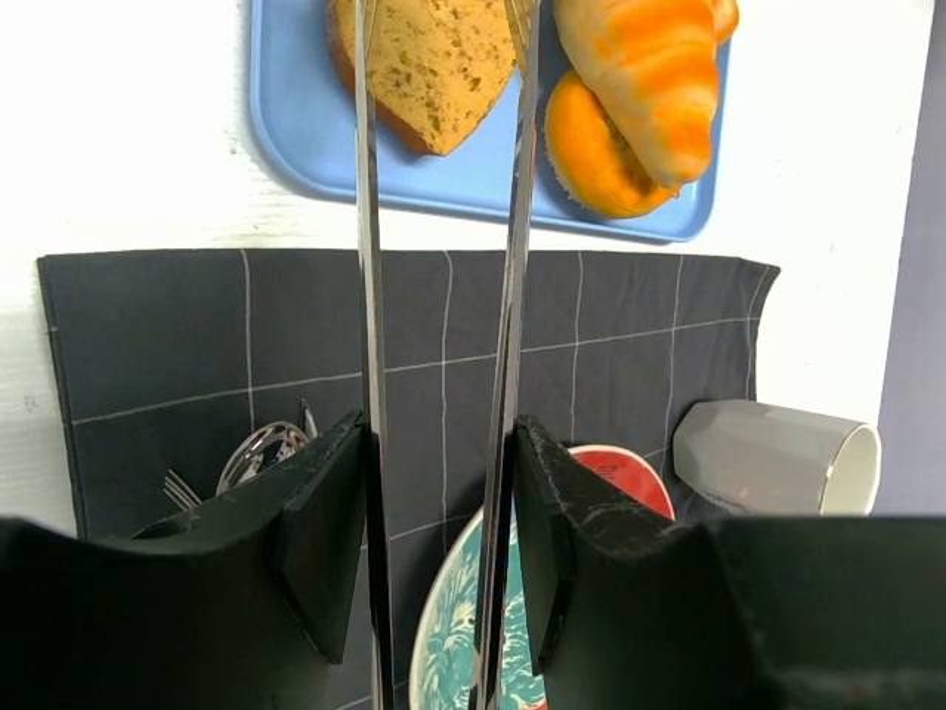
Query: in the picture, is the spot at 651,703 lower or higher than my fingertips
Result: The spot at 651,703 is lower in the picture.
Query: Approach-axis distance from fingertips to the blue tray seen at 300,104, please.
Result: I'd say 6 inches.
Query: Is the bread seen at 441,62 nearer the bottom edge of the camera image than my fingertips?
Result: No.
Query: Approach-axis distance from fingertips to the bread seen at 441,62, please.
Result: I'd say 7 inches.
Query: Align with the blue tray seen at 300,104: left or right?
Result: Confirmed: left.
